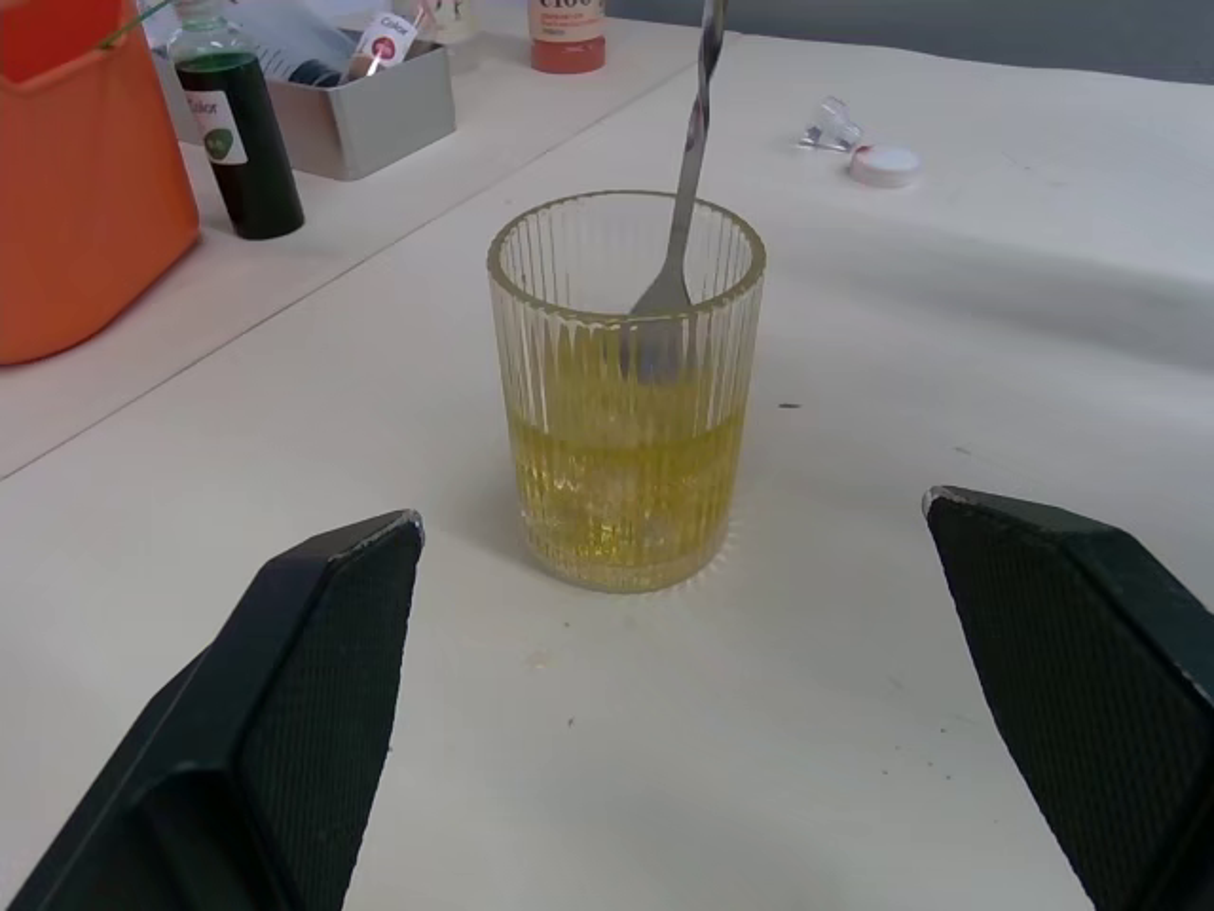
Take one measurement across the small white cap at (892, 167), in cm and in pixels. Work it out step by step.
True size: about 3.9 cm
Endpoints: (850, 167), (920, 167)
Size in the image = 920 - 850 = 70 px
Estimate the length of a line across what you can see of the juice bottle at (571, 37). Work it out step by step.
True size: about 5.5 cm
Endpoints: (532, 37), (602, 37)
Size in the image = 602 - 532 = 70 px
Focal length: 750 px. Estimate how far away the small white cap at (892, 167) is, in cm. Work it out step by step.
Distance from the camera = focal length * true size / size in the image = 750 * 3.9 / 70 = 41.8 cm
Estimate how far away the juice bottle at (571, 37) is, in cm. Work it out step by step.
Distance from the camera = focal length * true size / size in the image = 750 * 5.5 / 70 = 58.9 cm
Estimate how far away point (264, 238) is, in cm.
39.3
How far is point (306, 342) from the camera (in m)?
0.325
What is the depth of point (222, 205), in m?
0.422
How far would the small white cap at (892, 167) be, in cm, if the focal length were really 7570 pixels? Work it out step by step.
Distance from the camera = focal length * true size / size in the image = 7570 * 3.9 / 70 = 421.8 cm
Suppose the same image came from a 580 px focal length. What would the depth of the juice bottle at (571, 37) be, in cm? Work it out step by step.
Distance from the camera = focal length * true size / size in the image = 580 * 5.5 / 70 = 45.6 cm
